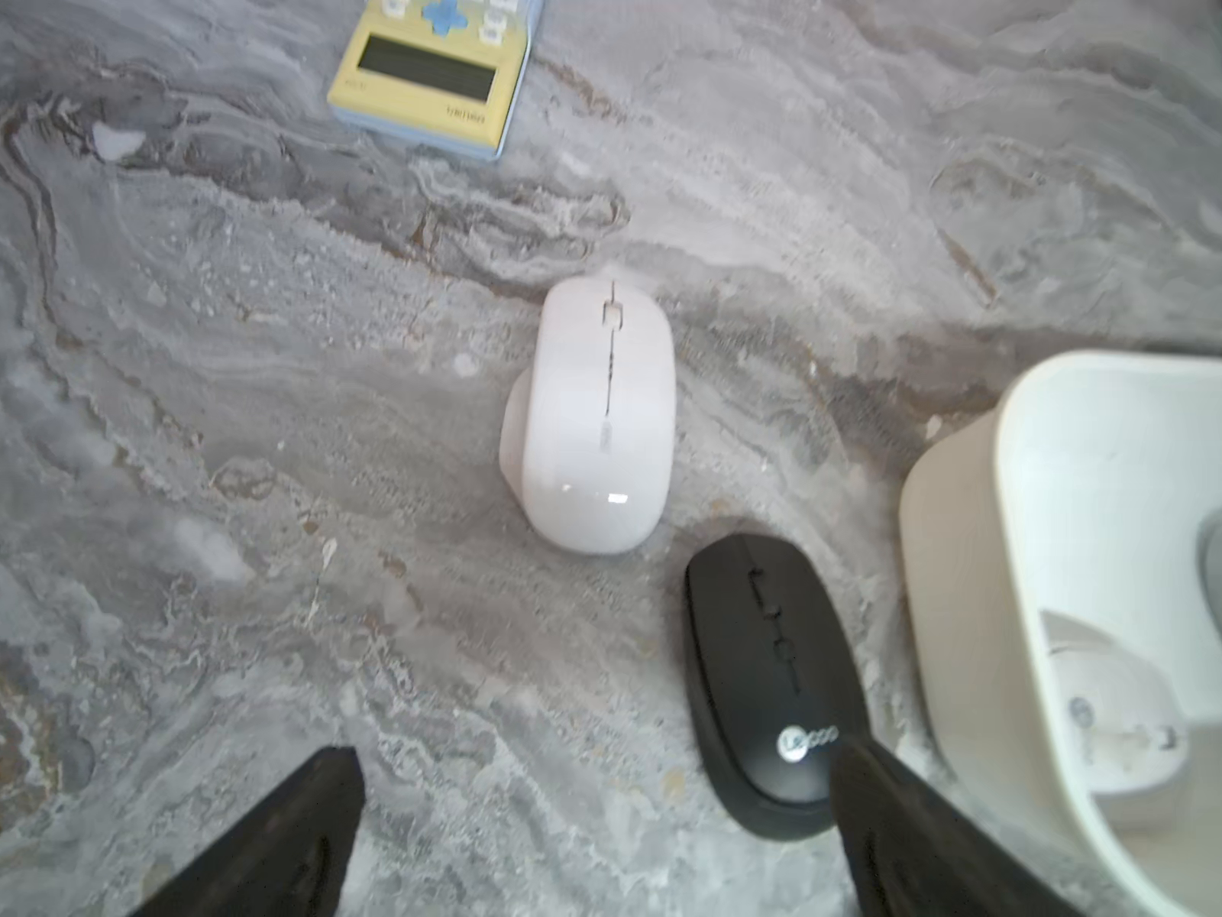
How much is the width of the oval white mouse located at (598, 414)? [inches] 2.8 in
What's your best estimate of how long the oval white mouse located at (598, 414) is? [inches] 4.3 in
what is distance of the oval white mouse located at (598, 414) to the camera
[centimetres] 18.6 cm
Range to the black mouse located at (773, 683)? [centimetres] 17.1 cm
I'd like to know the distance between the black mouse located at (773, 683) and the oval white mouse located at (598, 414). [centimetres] 10.4 cm
